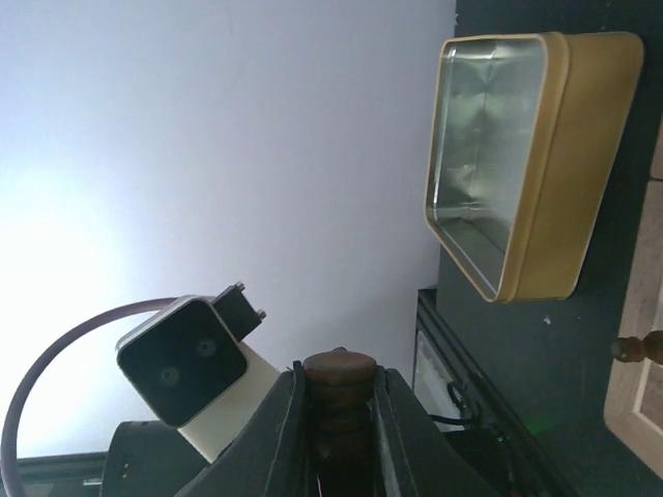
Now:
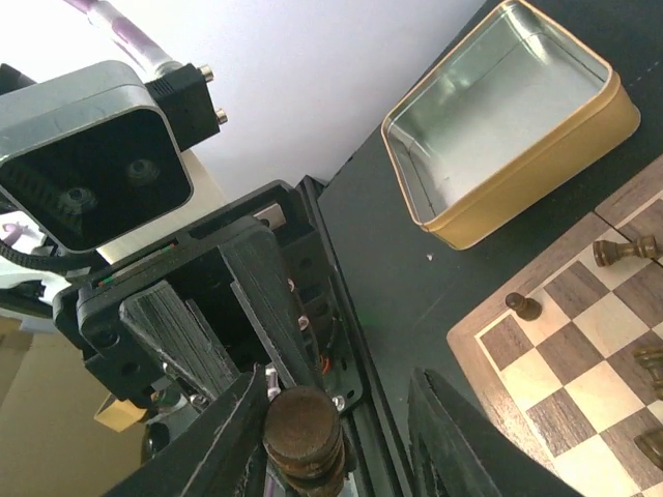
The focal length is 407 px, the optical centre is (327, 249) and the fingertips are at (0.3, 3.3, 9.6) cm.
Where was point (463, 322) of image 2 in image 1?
[610, 395]
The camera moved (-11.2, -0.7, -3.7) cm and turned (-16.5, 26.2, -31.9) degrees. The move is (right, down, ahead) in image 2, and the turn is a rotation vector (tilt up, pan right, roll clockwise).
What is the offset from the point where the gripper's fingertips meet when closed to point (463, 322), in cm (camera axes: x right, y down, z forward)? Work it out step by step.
Match in image 1: (610, 395)
Lens distortion: small
With the camera's turn undone = (610, 395) rotated by (16.5, -26.2, 31.9) degrees = (322, 319)
Shift in x = 322 − 463 = -141 px
Pixels from centre = 322 − 327 = -5 px
Depth = (focal length × move right − pixels from centre × move ahead) / shift = (407 × (-11.2) − (-5) × (-3.7)) / (-141) = (-4558.4 − 18.5) / (-141) = -4576.9 / (-141) = 32.5 cm
Right of the camera = (x − centre x) × depth / focal length = (463 − 327) × 32.5 / 407 = 10.9 cm
Down from the camera = (y − centre y) × depth / focal length = (322 − 249) × 32.5 / 407 = 5.8 cm
Offset = (right, down, depth) − fingertips = (10.9, 5.8, 32.5) − (0.3, 3.3, 9.6) = (10.6, 2.5, 22.9) cm
Would the fingertips close on that exact spot? no
